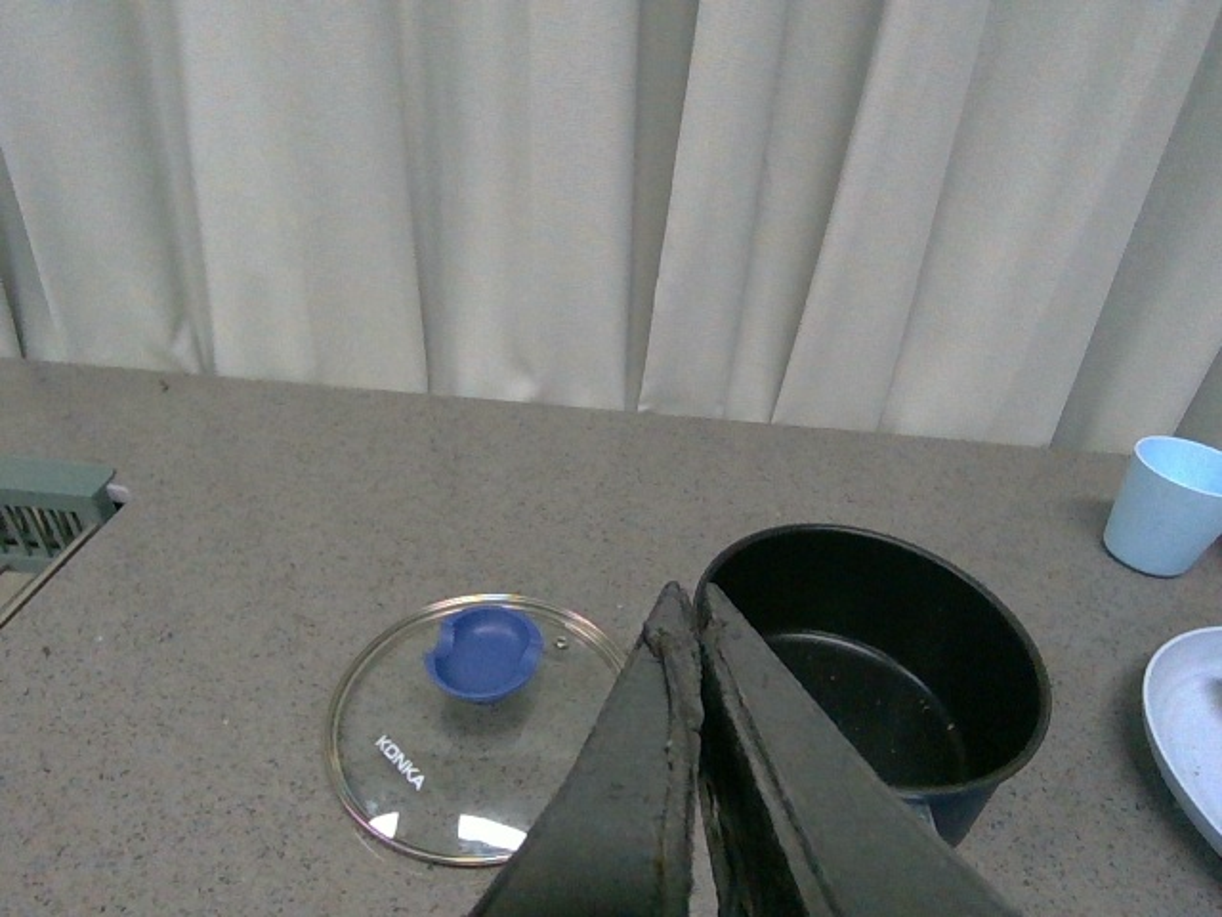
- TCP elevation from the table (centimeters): 28.2
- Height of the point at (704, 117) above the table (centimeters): 26.0
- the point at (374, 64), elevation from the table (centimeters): 27.5
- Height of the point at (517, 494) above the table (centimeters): 0.0
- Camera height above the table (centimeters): 35.4
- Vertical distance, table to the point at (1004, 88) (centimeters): 29.3
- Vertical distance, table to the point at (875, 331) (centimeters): 10.3
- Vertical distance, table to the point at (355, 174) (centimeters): 19.5
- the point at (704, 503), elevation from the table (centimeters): 0.0
